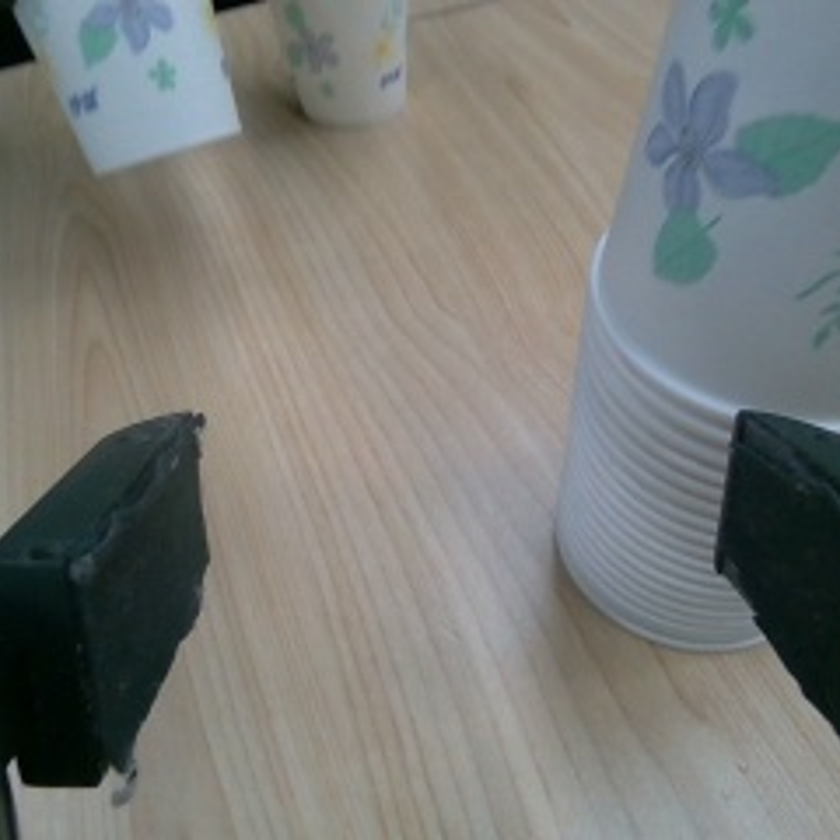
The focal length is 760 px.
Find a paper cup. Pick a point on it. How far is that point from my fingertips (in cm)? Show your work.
Where the fingertips would meet: pixel (461, 463), depth ≈ 11.2 cm
Paper cup: pixel (131, 61), depth ≈ 23.4 cm
Forward = object depth - fingertip depth = 23.4 - 11.2 = 12.2 cm
Right of the fingertips ≈ -9.2 cm
Down from the fingertips ≈ -11.7 cm
Distance = √(forward² + right² + down²) = √(12.2² + (-9.2)² + (-11.7)²) = 19.2 cm
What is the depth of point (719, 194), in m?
0.108
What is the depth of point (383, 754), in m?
0.189
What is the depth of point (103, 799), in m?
0.189
